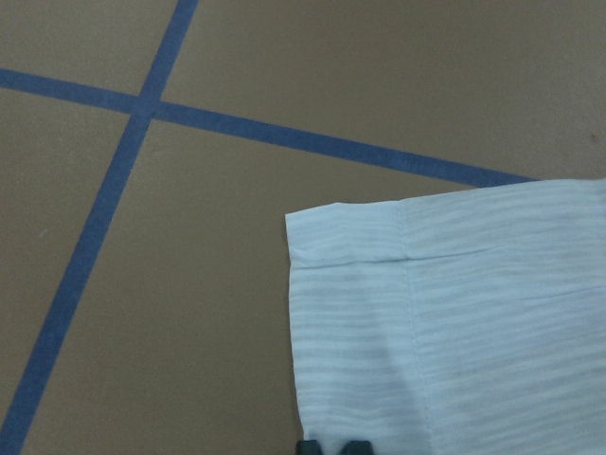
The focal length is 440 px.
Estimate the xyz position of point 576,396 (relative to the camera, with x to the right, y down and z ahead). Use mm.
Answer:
(108, 66, 173)

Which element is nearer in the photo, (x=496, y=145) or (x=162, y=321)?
(x=162, y=321)

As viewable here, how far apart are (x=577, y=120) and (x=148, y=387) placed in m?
0.236

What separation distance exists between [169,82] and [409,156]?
12.3 centimetres

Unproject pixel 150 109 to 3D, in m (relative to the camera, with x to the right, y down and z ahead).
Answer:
(-0.074, -0.058, 0.212)

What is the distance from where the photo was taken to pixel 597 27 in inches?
9.60

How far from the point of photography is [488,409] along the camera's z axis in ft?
0.559

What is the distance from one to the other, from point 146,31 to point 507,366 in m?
0.232

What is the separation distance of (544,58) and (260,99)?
15.3cm

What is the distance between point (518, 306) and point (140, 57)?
0.213m

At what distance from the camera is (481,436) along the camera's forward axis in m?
0.168

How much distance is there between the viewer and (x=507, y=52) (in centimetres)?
23.4

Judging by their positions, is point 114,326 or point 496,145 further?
point 496,145

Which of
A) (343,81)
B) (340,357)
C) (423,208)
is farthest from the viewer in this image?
(343,81)

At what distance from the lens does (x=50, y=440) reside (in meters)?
0.164

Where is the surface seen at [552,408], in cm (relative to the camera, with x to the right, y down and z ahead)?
(9.7, 7.0, 17.2)

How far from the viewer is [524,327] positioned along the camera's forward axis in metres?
0.181

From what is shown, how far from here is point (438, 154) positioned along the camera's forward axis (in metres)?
0.212

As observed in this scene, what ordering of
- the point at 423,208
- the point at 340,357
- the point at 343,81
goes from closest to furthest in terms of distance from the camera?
the point at 340,357 → the point at 423,208 → the point at 343,81

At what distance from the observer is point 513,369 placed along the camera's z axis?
175 mm

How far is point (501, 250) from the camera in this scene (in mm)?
192

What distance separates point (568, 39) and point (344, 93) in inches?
5.16

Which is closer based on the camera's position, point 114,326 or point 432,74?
point 114,326
